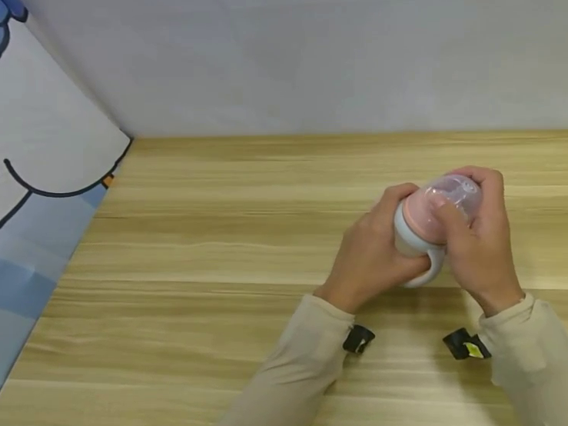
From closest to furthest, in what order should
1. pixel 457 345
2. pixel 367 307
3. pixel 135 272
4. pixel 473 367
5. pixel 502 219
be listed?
pixel 502 219 → pixel 457 345 → pixel 473 367 → pixel 367 307 → pixel 135 272

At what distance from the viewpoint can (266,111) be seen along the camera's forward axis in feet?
2.207

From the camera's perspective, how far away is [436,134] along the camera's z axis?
1.937ft

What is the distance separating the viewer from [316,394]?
37.4 cm

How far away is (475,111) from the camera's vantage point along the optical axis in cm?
55.3

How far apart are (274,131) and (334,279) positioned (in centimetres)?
37.2

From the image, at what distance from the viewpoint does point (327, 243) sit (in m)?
0.556

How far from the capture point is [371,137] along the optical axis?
63.2 cm

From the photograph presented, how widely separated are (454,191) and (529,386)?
19.3 centimetres

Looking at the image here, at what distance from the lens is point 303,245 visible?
1.851 feet

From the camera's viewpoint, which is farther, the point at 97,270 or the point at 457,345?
the point at 97,270

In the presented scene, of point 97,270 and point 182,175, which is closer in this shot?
point 97,270

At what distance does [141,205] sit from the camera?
668 mm

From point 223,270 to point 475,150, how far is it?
0.422 metres

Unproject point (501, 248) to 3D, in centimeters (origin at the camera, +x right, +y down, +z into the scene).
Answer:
(18.5, 3.4, 31.3)

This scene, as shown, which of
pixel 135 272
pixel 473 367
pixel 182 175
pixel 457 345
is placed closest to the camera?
pixel 457 345

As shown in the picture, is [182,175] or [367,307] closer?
[367,307]

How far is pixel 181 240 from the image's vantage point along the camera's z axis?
0.612 meters

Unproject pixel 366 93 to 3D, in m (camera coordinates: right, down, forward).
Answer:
(0.130, -0.211, 0.603)

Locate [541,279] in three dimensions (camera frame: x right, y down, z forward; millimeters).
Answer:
(320, 93, 450)

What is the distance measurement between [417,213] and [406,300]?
170mm

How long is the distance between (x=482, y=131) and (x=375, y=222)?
1.044 feet

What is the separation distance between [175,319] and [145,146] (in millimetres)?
362
